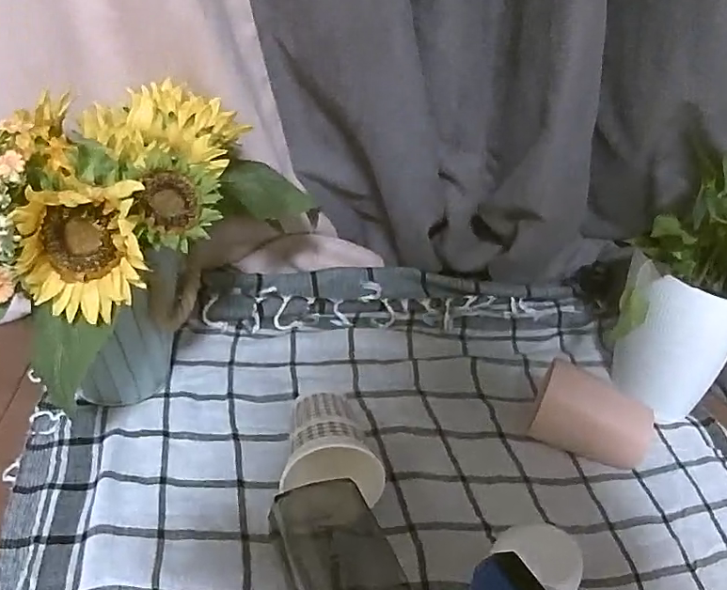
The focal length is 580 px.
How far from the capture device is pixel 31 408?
0.46 meters

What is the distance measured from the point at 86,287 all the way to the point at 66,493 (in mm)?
169

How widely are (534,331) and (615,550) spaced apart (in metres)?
0.29

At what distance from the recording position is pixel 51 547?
1.093 ft

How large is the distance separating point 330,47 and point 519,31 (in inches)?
7.15

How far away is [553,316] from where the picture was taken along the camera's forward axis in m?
0.66

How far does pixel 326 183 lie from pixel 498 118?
0.672 feet

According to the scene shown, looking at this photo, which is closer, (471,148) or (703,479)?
(703,479)

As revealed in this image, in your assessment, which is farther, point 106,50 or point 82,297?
point 106,50

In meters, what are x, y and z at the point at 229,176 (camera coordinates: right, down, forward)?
(-0.113, -0.106, 0.493)

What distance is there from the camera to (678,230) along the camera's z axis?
1.459 ft

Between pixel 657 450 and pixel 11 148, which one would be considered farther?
pixel 657 450

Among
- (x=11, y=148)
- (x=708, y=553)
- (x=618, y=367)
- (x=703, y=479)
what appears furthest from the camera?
(x=618, y=367)

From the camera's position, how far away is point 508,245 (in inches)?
24.77

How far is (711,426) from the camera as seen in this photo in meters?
0.53

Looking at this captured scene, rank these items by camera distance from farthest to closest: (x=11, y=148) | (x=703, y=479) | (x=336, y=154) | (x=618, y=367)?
(x=336, y=154)
(x=618, y=367)
(x=703, y=479)
(x=11, y=148)

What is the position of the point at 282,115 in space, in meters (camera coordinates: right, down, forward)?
(-0.079, -0.195, 0.599)

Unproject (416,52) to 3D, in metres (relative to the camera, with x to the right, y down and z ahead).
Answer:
(0.056, -0.220, 0.492)

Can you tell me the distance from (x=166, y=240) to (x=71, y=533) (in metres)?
0.22

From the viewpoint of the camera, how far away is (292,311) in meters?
0.61

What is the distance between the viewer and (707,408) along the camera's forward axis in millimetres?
568

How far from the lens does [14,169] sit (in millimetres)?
317

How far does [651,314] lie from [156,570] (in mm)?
475
